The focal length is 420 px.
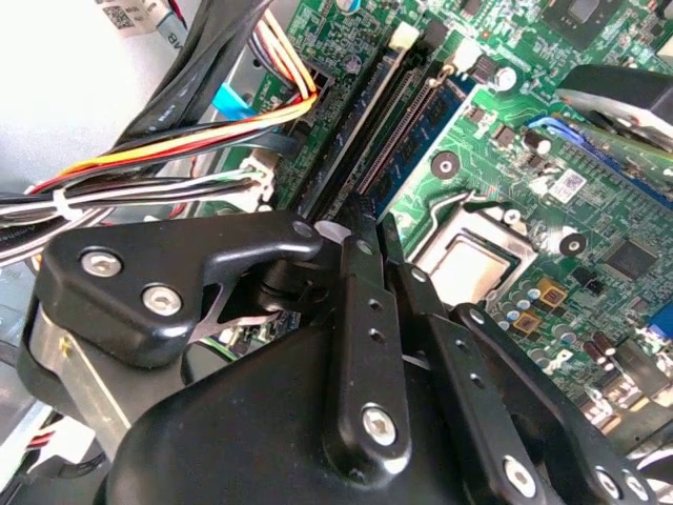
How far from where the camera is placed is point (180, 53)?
0.336ft

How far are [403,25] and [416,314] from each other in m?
0.088

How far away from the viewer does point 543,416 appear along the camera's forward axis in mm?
96

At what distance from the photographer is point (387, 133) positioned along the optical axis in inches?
6.36

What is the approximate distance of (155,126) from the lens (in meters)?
0.114

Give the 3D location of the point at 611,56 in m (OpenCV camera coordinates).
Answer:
(0.103, -0.072, 0.154)

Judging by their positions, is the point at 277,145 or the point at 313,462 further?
the point at 277,145

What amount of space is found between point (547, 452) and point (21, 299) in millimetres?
196

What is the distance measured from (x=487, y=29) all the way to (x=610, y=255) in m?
0.120

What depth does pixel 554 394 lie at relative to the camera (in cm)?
10.1

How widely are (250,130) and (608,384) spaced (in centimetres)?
23.7

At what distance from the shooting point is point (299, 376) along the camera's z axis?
78mm

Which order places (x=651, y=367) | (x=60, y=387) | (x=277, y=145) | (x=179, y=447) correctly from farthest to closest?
(x=651, y=367) > (x=277, y=145) > (x=60, y=387) > (x=179, y=447)

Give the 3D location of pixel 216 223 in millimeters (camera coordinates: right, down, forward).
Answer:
(-29, -6, 101)

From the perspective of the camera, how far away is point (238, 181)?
0.144 m

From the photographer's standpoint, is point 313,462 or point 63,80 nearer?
point 313,462

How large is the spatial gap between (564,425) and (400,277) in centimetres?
5.8

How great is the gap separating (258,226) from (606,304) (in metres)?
0.191

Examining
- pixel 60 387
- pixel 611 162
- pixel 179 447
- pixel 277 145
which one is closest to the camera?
pixel 179 447

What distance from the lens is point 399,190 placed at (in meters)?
0.156

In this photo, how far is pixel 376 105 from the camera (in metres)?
0.153

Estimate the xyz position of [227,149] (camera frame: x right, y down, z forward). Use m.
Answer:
(-0.044, -0.041, 0.171)

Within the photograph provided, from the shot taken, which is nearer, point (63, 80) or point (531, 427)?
point (531, 427)
